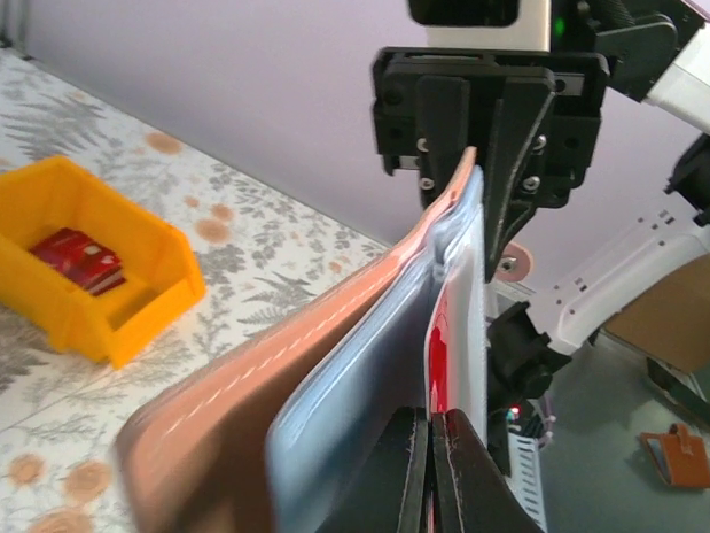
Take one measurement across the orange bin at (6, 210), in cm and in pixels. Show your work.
Real size ≈ 13.2 cm
Opposite edges: (24, 315), (106, 185)
Size in the image = √((106 - 24)² + (315 - 185)²) = 154 px
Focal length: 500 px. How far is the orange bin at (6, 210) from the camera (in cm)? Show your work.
Depth = focal length · real size / size in the image = 500 · 13.2 / 154 = 42.9 cm
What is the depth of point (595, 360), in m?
0.860
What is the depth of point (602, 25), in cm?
27.0
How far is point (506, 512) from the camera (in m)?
0.057
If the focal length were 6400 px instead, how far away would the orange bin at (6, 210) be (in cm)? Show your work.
Depth = focal length · real size / size in the image = 6400 · 13.2 / 154 = 548.6 cm
